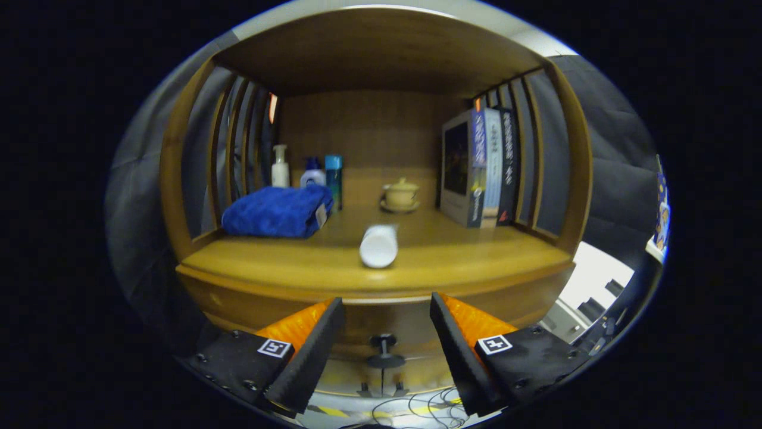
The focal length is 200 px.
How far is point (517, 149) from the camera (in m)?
0.294
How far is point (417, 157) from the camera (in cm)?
49.1
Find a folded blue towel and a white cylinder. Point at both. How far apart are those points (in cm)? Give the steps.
Folded blue towel: at (277, 211), depth ≈ 25.8 cm
White cylinder: at (378, 245), depth ≈ 19.4 cm
Offset in the image plane ≈ 16.1 cm
Depth offset = 25.8 - 19.4 = 6.4 cm
Total distance = √(offset in the image plane² + depth offset²) = √(16.1² + 6.4²) = 17.3 cm
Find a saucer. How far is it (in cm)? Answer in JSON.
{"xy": [400, 210], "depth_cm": 42.9}
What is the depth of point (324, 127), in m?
0.442
